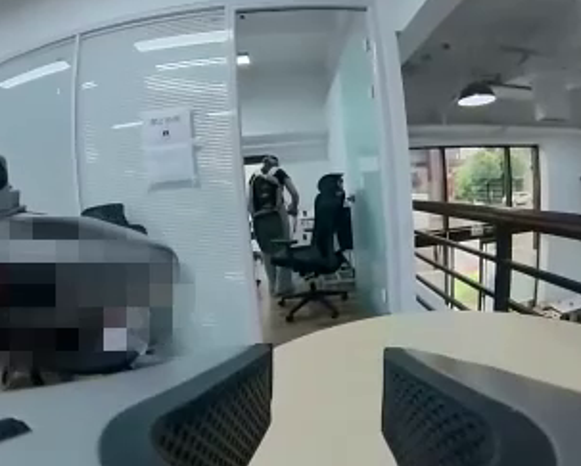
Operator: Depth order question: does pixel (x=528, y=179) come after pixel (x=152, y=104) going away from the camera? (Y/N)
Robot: Y
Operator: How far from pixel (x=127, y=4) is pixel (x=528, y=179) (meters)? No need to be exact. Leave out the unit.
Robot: 7.0
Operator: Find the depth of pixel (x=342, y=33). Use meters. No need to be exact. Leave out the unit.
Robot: 1.9
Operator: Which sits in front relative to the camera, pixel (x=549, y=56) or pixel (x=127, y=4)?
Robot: pixel (x=127, y=4)
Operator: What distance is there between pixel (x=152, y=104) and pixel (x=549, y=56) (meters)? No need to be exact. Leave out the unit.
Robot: 5.8
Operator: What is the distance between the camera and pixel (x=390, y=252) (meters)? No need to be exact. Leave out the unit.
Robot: 1.8
